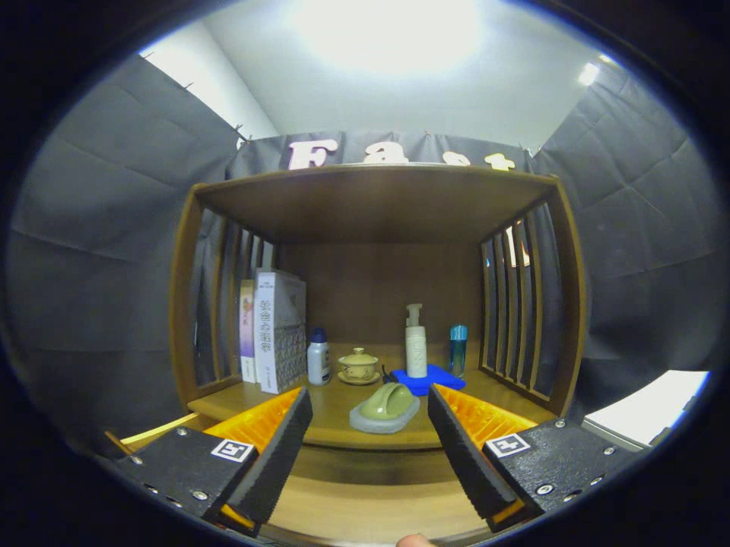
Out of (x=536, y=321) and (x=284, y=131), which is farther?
(x=284, y=131)

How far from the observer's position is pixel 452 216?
431 mm

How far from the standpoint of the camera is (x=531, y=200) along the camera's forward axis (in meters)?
0.322

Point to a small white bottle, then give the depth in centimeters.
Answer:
(318, 357), 45.0 centimeters

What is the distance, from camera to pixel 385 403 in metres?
0.283

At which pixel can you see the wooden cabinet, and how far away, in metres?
[377, 205], 0.398 metres

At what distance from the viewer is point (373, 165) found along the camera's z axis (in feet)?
0.959

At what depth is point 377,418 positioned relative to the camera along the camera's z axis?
264mm

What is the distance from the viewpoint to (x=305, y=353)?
53.7cm

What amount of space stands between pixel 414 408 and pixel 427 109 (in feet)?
8.124

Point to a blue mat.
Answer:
(437, 378)

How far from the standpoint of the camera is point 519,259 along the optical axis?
14.97 inches

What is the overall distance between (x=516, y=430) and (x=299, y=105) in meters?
2.694

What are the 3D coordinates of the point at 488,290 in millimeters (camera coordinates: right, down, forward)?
(291, 44, 536)

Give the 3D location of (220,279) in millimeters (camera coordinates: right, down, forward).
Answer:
(-255, 9, 387)

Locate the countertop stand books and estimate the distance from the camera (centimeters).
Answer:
(274, 330), 39.3 centimeters

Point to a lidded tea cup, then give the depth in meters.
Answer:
(358, 367), 0.454 meters

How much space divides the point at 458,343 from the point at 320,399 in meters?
0.300

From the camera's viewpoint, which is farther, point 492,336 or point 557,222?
point 492,336

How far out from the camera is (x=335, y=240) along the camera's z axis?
0.595 metres

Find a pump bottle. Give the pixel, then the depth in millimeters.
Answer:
[416, 346], 492 millimeters

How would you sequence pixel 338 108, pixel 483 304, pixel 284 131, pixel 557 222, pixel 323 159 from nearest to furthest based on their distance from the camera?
1. pixel 557 222
2. pixel 483 304
3. pixel 323 159
4. pixel 338 108
5. pixel 284 131

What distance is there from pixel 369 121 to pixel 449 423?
2.639 metres
